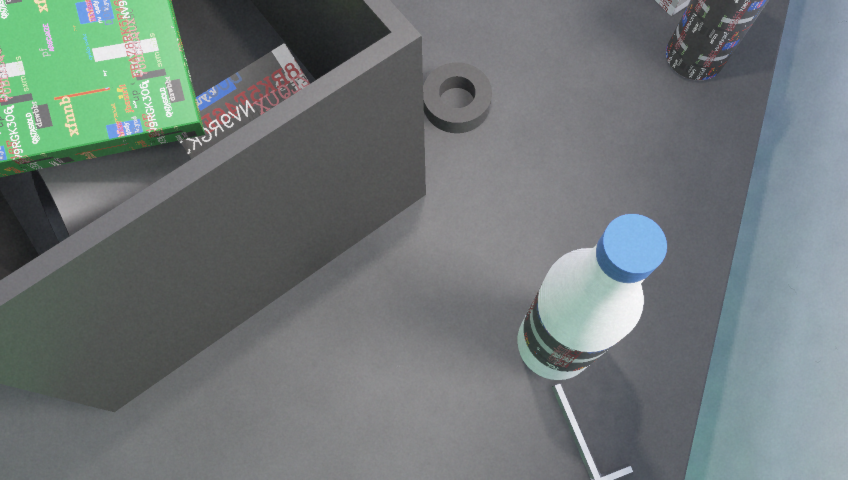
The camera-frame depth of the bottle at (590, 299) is 0.380 m.
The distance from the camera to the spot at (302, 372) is 0.544 m.
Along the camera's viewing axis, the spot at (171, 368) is 0.538 m out.
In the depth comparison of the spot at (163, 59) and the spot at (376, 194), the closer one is the spot at (163, 59).
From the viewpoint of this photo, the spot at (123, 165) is 0.448 m away.
